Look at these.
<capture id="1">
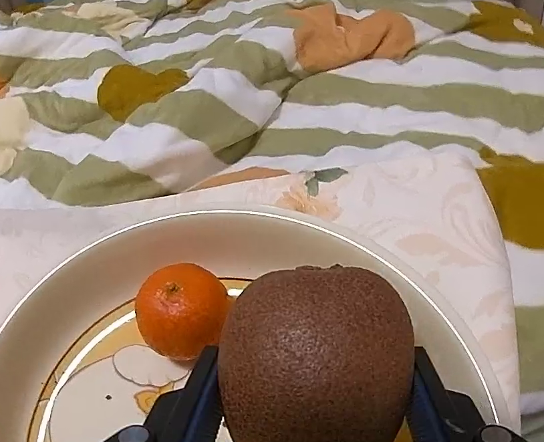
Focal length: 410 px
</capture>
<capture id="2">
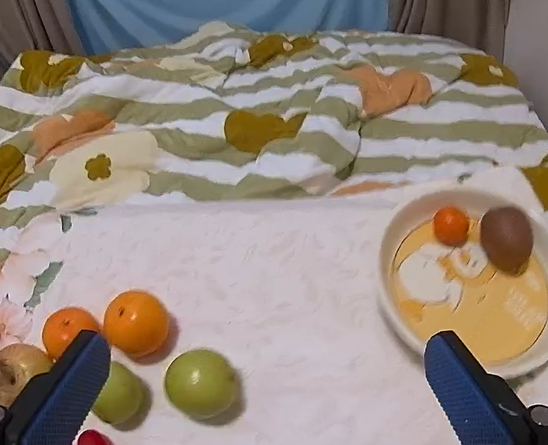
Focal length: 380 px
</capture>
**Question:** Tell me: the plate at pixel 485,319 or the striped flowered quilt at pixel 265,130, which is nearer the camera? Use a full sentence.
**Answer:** Depth-wise, of the plate at pixel 485,319 and the striped flowered quilt at pixel 265,130, the nearer is the plate.

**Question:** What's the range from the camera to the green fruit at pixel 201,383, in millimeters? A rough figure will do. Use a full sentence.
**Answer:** Measured from the camera, the green fruit at pixel 201,383 is 242 millimeters away.

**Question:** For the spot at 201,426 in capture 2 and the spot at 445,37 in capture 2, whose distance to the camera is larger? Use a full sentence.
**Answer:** Between the spot at 201,426 in capture 2 and the spot at 445,37 in capture 2, the one lying at greater depth is the spot at 445,37 in capture 2.

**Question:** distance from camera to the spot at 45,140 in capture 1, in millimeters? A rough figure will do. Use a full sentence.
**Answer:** The camera depth at the spot at 45,140 in capture 1 is 601 millimeters.

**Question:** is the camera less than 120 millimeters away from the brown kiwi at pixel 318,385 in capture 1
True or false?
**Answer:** True

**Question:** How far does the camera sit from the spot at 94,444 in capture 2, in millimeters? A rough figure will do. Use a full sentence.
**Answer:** The distance from the camera to the spot at 94,444 in capture 2 is 233 millimeters.

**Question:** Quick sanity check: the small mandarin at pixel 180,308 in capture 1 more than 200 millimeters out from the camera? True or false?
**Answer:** False

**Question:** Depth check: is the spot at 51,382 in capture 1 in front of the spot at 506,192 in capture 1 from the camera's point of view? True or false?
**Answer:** True

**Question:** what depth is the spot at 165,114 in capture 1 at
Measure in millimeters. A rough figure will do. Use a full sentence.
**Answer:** The camera is separated from the spot at 165,114 in capture 1 by 468 millimeters.

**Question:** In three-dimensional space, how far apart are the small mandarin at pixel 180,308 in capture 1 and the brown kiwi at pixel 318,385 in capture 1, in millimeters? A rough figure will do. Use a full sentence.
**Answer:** distance from the small mandarin at pixel 180,308 in capture 1 to the brown kiwi at pixel 318,385 in capture 1 is roughly 68 millimeters

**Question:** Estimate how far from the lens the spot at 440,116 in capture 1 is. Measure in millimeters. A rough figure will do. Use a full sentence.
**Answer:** The spot at 440,116 in capture 1 appears at a camera distance of 515 millimeters.

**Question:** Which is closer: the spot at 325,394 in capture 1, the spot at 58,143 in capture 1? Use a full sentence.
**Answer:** Comparing the spot at 325,394 in capture 1 and the spot at 58,143 in capture 1, the smaller distance from the camera belongs to the spot at 325,394 in capture 1.

